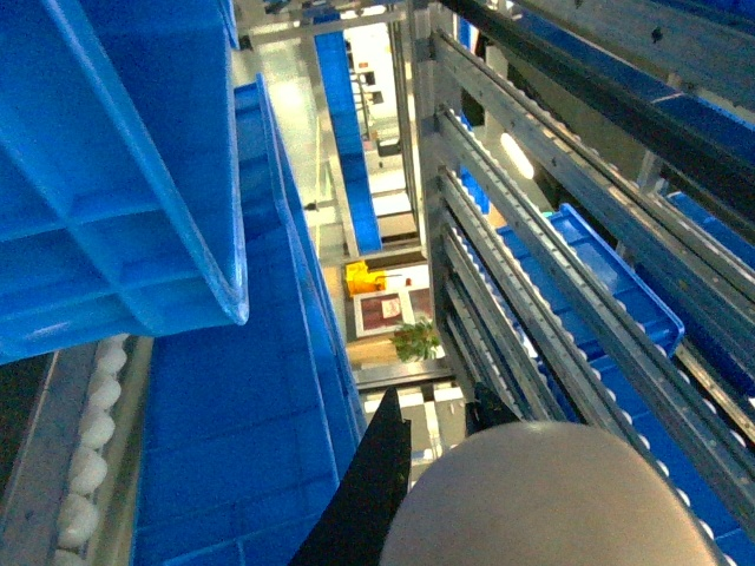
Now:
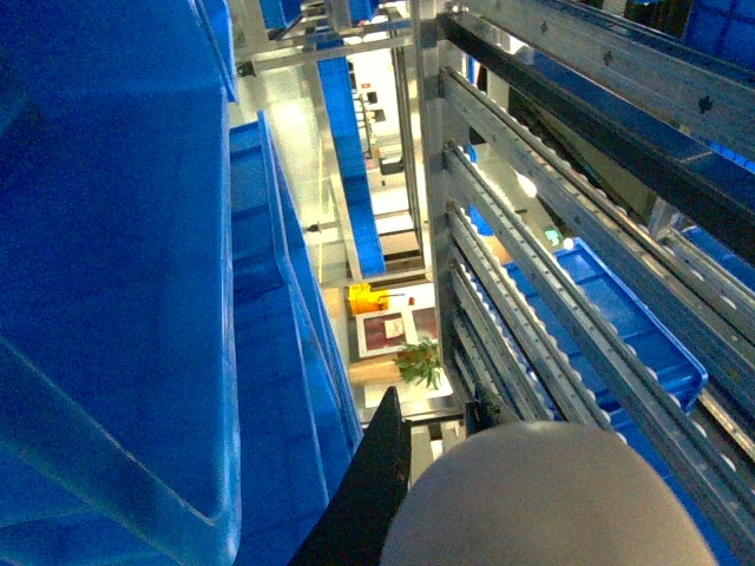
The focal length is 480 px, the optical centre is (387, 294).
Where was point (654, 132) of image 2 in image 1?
[621, 73]
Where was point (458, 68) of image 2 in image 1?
[449, 31]
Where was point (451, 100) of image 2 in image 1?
[442, 62]
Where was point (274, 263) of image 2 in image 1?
[272, 205]
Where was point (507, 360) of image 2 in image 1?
[495, 315]
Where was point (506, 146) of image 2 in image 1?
[492, 100]
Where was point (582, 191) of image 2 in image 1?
[557, 135]
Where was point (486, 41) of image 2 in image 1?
[475, 1]
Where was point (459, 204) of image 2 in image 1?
[450, 167]
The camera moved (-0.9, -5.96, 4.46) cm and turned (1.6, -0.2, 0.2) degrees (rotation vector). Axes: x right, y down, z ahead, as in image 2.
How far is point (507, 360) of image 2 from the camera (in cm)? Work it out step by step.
Match in image 1: (495, 315)
Lens distortion: small
With the camera's turn undone = (495, 315) rotated by (-1.6, 0.2, -0.2) degrees = (497, 328)
Shift in y = 328 - 360 = -32 px
Pixels from centre = 328 - 294 = 34 px
Depth = (focal length · move down - pixels from centre · move ahead) / shift = (480 · (-5.96) - 34 · 4.46) / (-32) = (-2860.8 - 151.64) / (-32) = -3012.44 / (-32) = 94.1 cm
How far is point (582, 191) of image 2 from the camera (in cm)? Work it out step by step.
Match in image 1: (557, 135)
Lens distortion: small
With the camera's turn undone = (557, 135) rotated by (-1.6, 0.2, -0.2) degrees = (557, 149)
Shift in y = 149 - 191 = -42 px
Pixels from centre = 149 - 294 = -145 px
Depth = (focal length · move down - pixels from centre · move ahead) / shift = (480 · (-5.96) - (-145) · 4.46) / (-42) = (-2860.8 - (-646.7)) / (-42) = -2214.1 / (-42) = 52.7 cm
